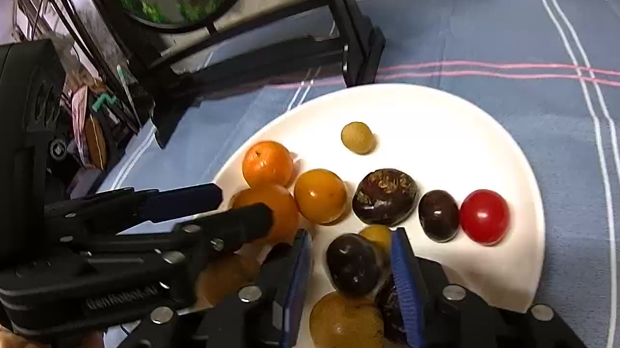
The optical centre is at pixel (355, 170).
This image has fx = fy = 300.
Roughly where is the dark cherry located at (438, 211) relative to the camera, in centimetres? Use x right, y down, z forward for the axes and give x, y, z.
(4.9, 2.9, 16.6)
